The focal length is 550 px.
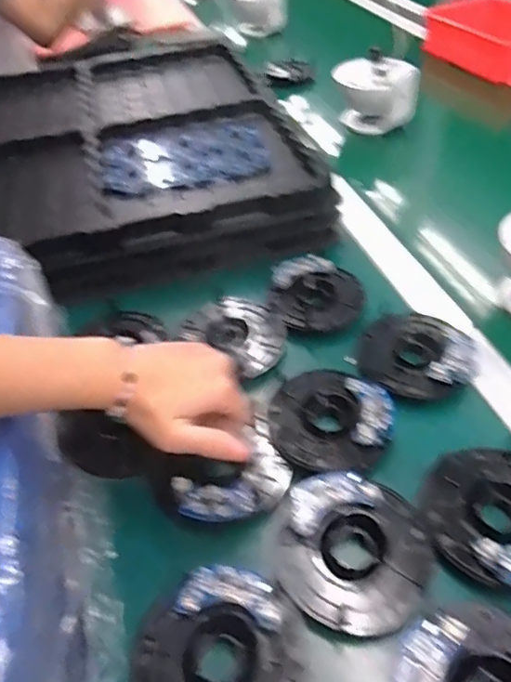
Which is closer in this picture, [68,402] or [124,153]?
[68,402]

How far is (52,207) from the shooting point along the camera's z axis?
664 mm

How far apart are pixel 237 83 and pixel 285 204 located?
0.422 meters

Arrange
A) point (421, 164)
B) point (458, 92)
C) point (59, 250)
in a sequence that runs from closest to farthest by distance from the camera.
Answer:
point (59, 250)
point (458, 92)
point (421, 164)

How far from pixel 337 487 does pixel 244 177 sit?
0.427 meters

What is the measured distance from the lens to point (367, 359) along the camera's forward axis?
514 mm

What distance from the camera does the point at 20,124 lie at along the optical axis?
2.849 feet

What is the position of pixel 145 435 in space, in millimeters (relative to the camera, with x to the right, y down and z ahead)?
(-71, 61, 356)

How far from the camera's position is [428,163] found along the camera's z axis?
125.1 centimetres

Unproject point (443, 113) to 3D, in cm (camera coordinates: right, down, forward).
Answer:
(41.6, -50.2, 118.5)

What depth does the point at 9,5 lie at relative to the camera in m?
1.134

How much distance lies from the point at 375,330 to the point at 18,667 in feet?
1.222

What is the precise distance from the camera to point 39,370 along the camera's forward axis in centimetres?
31.1

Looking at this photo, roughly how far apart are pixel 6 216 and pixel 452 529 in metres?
0.614

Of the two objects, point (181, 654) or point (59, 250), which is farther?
point (59, 250)

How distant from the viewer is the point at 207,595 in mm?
351

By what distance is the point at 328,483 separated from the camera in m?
0.397

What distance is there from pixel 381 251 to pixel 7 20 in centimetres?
103.1

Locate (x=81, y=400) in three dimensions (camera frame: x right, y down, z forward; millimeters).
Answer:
(-107, 36, 338)

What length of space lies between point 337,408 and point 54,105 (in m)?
0.742

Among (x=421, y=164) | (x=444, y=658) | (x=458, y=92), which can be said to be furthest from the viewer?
(x=421, y=164)

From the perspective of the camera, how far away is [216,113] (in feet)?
2.638

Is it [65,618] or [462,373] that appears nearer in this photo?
[65,618]
